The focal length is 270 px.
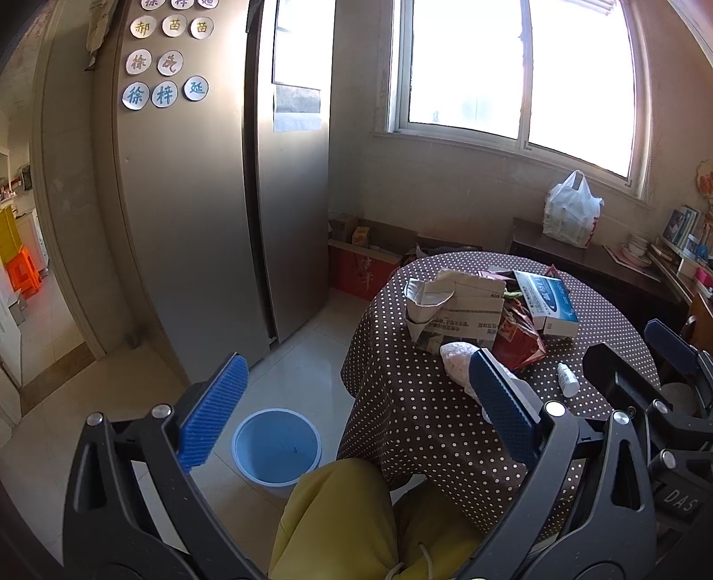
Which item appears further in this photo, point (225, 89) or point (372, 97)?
point (372, 97)

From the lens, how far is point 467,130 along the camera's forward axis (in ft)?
3.97

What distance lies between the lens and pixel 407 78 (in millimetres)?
1207

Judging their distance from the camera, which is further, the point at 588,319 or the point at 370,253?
the point at 370,253

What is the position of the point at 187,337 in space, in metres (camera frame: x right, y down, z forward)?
(-0.557, 0.193, 0.760)

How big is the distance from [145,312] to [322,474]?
31.55 inches

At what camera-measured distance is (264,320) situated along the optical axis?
1.10 meters

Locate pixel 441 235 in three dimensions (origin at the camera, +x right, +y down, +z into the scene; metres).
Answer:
(0.444, -0.230, 1.424)

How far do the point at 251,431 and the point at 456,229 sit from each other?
4.202 ft

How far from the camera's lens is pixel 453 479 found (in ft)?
0.73

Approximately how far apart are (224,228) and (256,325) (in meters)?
0.44

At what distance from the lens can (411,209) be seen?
144.9cm

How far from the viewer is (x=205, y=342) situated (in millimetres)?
835

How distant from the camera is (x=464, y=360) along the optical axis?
263 mm

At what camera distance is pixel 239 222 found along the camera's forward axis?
2.719 ft

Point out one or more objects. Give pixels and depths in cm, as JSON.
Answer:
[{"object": "small white bottle", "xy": [568, 379], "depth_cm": 24.9}, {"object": "dark sideboard", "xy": [579, 263], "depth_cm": 76.1}, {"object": "blue-and-white box", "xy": [551, 299], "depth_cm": 35.9}, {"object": "light blue bin", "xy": [276, 446], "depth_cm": 72.1}, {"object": "tall steel fridge", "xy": [192, 214], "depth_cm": 66.3}, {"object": "red box", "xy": [361, 271], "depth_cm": 152.3}]

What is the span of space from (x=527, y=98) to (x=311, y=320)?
1612 mm

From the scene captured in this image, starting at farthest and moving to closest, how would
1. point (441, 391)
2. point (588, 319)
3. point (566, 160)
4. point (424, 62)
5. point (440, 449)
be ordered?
point (424, 62)
point (566, 160)
point (588, 319)
point (441, 391)
point (440, 449)
